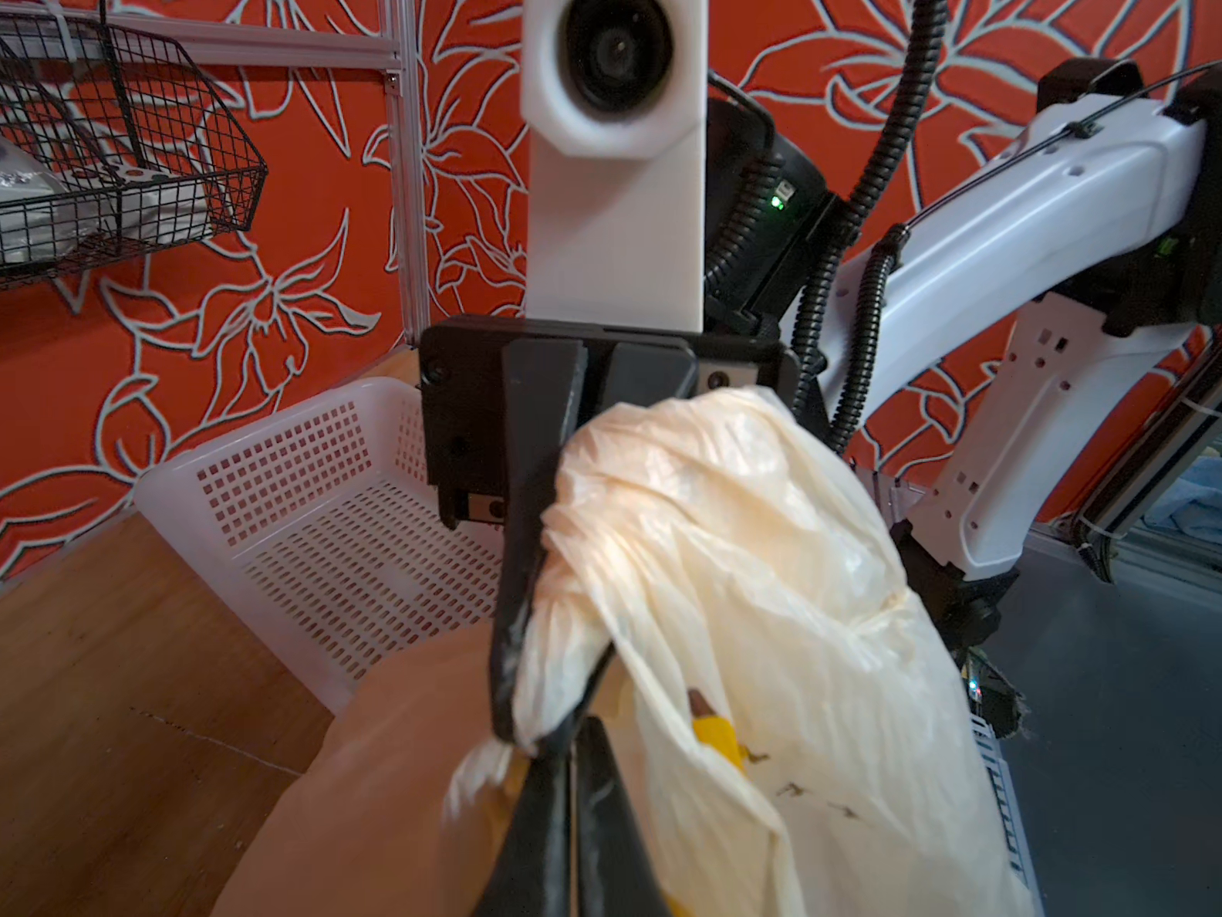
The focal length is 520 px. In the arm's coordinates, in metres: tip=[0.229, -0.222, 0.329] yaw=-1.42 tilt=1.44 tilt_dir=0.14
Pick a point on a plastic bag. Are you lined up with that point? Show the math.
Plastic bag: at (11, 223)
Going straight down, the gripper lands at: (567, 742)
Offset right in the image ≈ -0.321 m
Offset up in the image ≈ 0.265 m
Image right, in the arm's axes = (cos(yaw), sin(yaw)) = (cos(-1.42), sin(-1.42)) = (0.150, -0.989)
Image up, in the arm's axes = (-sin(yaw), cos(yaw)) = (0.989, 0.150)
Move = offset right · image right + offset up · image up = -0.321 · (0.150, -0.989) + 0.265 · (0.989, 0.150) = (0.214, 0.357) m
Target = tip + move = (0.229, -0.222) + (0.214, 0.357) = (0.443, 0.135) m
Length of the move = √(0.214² + 0.357²) = 0.416 m
Lined up (within 0.02 m)? 0.416 ≥ 0.02, so no
